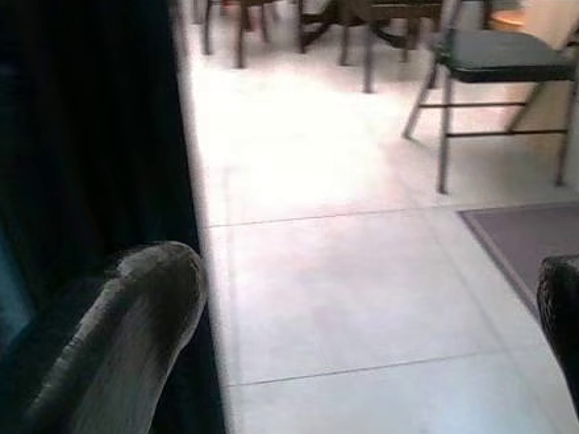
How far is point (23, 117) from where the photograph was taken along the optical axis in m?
0.164

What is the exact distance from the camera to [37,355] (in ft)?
0.207

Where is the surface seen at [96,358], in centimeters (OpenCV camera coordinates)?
(-2.3, 1.7, 6.5)

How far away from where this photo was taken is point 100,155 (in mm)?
187

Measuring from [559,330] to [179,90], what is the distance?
0.164 metres

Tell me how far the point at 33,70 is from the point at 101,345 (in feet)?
0.394

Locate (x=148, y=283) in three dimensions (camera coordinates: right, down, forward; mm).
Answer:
(-21, 10, 81)

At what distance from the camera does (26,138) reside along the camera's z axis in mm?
168

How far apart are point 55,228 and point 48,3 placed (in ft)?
0.246

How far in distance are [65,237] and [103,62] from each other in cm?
6.3

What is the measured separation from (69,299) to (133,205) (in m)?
0.139

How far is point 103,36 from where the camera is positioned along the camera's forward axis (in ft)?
0.567

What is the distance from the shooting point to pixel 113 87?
0.183 m

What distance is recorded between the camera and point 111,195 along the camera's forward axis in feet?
0.644

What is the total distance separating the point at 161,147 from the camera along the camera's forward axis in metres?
0.211

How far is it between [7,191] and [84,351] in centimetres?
13.3

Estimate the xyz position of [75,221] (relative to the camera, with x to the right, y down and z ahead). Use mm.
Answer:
(-75, 2, 189)

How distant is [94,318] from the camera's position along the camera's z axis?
69 mm
